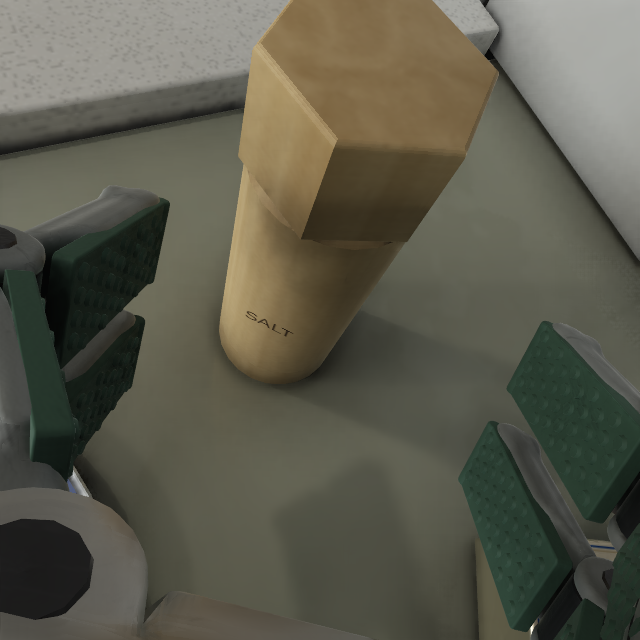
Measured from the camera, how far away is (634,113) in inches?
11.48

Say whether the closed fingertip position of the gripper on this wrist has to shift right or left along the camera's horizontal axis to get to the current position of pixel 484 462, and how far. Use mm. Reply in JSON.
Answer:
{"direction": "right", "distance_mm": 39}

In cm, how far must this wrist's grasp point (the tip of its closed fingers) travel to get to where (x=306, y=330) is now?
5.9

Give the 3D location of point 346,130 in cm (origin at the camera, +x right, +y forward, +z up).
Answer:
(0.5, 10.6, 3.6)

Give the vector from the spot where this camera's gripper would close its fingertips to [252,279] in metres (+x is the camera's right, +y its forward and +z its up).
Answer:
(-0.023, 0.042, 0.024)

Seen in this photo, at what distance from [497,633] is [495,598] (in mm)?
12

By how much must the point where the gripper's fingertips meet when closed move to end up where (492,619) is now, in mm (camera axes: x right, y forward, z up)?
(64, 82, -103)

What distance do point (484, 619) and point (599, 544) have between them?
5.3 cm

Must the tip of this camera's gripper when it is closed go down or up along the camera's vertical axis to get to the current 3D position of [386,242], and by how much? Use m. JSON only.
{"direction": "up", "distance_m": 0.032}

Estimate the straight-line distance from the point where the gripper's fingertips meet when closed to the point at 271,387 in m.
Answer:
0.12

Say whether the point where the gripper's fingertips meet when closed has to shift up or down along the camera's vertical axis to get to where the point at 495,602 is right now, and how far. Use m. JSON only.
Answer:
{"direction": "down", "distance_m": 0.096}

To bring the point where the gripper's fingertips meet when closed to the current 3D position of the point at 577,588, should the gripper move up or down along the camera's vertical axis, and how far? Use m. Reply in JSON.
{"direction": "down", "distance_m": 0.037}

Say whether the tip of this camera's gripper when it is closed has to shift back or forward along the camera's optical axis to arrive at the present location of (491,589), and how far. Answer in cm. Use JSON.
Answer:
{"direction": "forward", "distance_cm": 8.5}

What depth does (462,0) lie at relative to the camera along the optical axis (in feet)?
1.15

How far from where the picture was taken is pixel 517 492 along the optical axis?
121 mm

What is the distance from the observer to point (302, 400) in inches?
9.51

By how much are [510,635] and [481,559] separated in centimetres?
3.2

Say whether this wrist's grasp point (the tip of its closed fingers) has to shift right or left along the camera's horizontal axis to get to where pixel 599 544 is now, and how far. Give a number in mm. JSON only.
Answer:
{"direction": "right", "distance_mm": 102}

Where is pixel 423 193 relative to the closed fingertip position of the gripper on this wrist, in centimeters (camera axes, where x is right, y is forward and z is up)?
(2.1, -0.6, 4.0)

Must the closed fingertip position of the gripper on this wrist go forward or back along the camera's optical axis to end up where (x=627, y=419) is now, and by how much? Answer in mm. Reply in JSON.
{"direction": "back", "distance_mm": 34}
